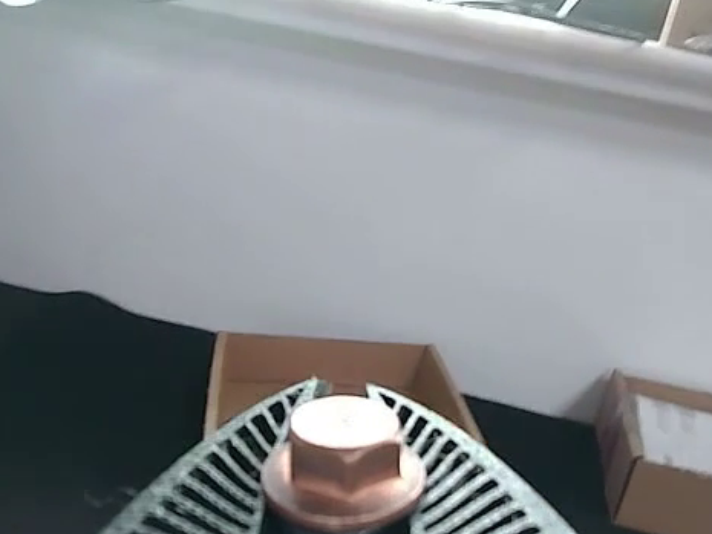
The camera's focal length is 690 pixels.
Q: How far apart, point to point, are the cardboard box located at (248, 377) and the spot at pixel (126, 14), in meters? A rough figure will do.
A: 0.25 m
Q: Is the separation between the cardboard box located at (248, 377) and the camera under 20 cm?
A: nope
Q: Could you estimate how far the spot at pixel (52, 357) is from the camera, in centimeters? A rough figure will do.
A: 49 cm
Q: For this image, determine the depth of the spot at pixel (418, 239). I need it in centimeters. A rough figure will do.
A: 48 cm
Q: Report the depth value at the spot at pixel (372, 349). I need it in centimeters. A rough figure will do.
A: 49 cm
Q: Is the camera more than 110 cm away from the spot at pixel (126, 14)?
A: nope
